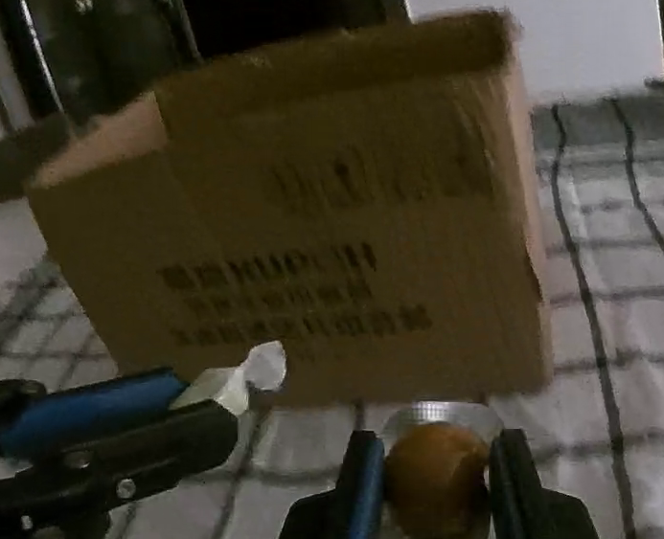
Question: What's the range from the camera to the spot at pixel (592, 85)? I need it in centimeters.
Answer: 126.6 cm

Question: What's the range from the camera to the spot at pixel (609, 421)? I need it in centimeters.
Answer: 22.6 cm

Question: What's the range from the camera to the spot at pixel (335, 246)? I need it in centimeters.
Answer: 23.2 cm

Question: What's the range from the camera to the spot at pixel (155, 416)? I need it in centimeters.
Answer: 13.8 cm

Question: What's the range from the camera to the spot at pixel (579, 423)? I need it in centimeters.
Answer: 23.2 cm

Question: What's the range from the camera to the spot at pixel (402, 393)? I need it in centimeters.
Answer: 27.2 cm

